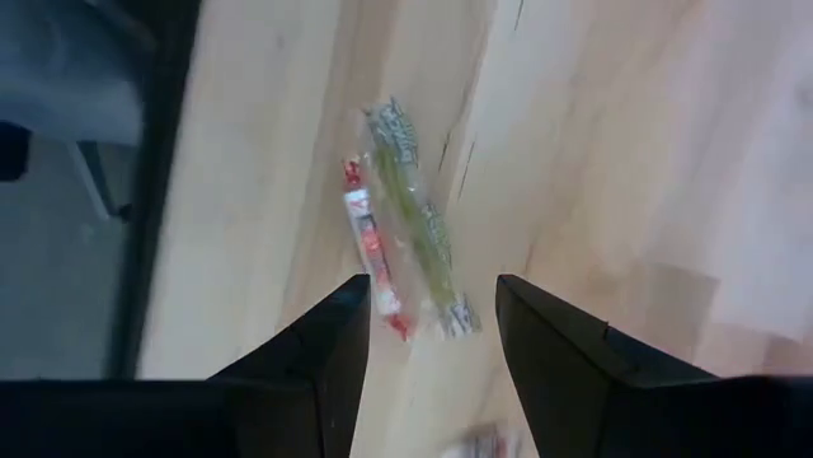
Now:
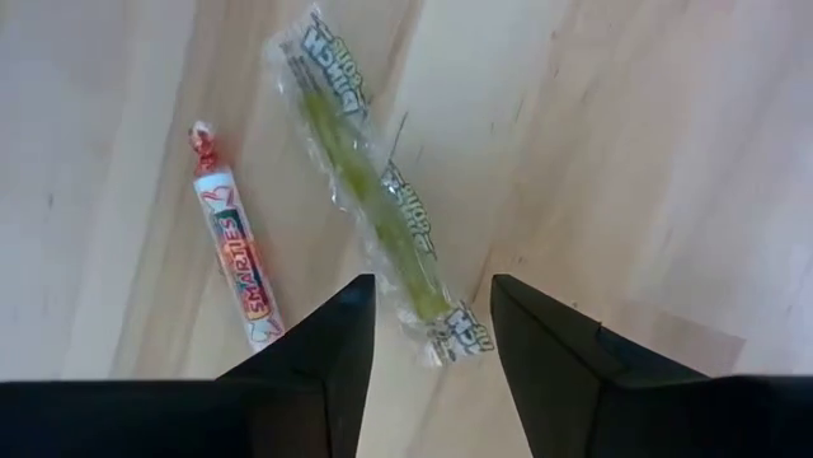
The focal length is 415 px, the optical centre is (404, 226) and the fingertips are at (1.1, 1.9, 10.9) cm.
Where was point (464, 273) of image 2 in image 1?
[516, 252]
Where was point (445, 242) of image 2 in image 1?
[500, 232]
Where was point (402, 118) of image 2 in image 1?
[471, 146]
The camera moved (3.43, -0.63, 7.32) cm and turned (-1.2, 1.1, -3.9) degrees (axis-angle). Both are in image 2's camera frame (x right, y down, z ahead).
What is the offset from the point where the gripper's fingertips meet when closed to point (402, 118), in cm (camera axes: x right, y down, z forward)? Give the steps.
Match in image 1: (471, 146)
Lens distortion: small
Corrected for the turn = (471, 146) rotated by (1.2, -1.1, 3.9) degrees = (469, 142)
Disparity in x = 469 − 402 = 67 px
Pixels from centre = 469 − 404 = 65 px
Depth = (focal length × move right − pixels from centre × move ahead) / disparity = (415 × 3.43 − 65 × 7.32) / 67 = (1423.45 − 475.8) / 67 = 947.65 / 67 = 14.1 cm
Right of the camera = (x − centre x) × depth / focal length = (402 − 404) × 14.1 / 415 = -0.1 cm
Down from the camera = (y − centre y) × depth / focal length = (118 − 226) × 14.1 / 415 = -3.7 cm
From the fingertips = (right, down, depth) − fingertips = (-0.1, -3.7, 14.1) − (1.1, 1.9, 10.9) = (-1.2, -5.6, 3.2) cm
If I closed now, would that point be between the fingertips? no
